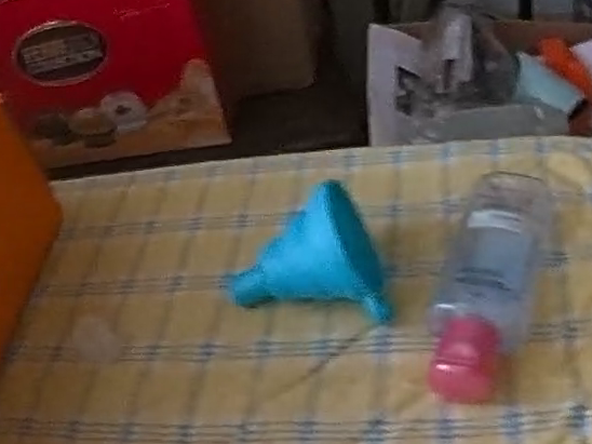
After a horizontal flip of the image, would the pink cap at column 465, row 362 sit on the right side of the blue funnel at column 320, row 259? no
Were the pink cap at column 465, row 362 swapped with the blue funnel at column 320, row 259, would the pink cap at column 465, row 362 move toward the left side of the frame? yes
